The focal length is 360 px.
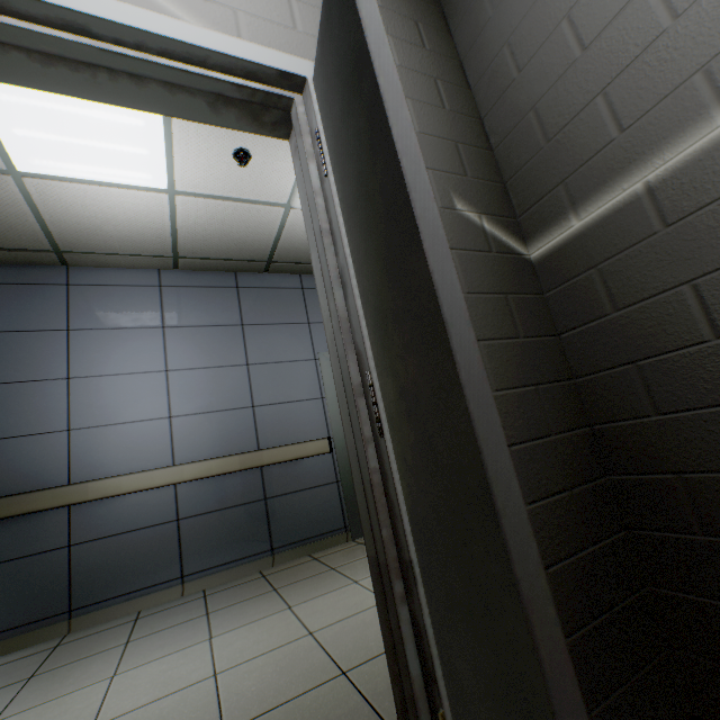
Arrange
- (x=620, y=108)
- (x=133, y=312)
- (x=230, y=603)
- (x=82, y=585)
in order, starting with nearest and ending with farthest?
(x=620, y=108)
(x=230, y=603)
(x=82, y=585)
(x=133, y=312)

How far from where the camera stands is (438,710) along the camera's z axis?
75 cm

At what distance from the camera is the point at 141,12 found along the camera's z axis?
97 centimetres

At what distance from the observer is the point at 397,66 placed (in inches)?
56.3

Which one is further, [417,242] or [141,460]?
[141,460]

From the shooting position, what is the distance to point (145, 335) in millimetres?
3758

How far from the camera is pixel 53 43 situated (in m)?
0.93

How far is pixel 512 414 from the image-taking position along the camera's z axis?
1.11 meters

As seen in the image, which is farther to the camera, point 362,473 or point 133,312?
point 133,312

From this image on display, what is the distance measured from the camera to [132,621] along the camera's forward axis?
2828 millimetres

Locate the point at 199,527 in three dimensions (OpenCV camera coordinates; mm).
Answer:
(-1532, 1596, 3439)

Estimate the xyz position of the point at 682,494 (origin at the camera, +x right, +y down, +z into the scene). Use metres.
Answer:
(0.92, 0.38, 1.03)

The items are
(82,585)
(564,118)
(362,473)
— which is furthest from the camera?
(82,585)

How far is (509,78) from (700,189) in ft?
2.90

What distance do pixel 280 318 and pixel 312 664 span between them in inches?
135

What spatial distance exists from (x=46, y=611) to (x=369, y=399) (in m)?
3.67

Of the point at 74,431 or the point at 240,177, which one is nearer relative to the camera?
the point at 240,177

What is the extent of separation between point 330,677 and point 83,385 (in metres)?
3.29

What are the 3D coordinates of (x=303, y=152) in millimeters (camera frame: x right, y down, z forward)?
(-183, -670, 1162)

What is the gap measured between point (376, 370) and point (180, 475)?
326 cm

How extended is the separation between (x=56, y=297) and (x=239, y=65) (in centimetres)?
359

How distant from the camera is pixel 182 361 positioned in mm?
3828

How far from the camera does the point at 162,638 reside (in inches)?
93.6
